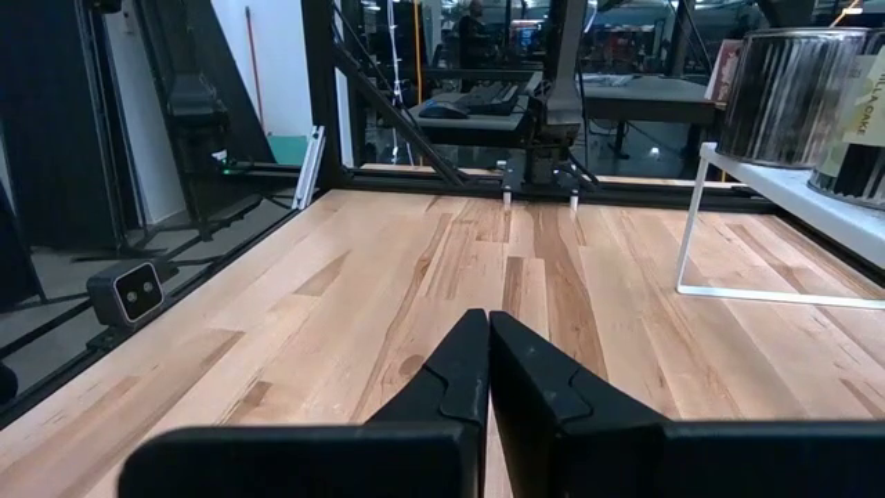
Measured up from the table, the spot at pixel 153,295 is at 0.8 inches.
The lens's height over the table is 9.3 inches.
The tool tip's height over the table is 6.8 inches.
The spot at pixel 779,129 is 7.2 inches above the table.
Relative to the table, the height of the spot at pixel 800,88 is 8.3 inches.
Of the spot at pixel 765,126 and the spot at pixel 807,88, the spot at pixel 765,126 is lower.
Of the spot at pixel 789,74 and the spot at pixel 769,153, the spot at pixel 789,74 is higher.
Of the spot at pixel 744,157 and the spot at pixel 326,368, the spot at pixel 744,157 is higher.
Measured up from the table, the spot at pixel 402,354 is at 0.0 inches.
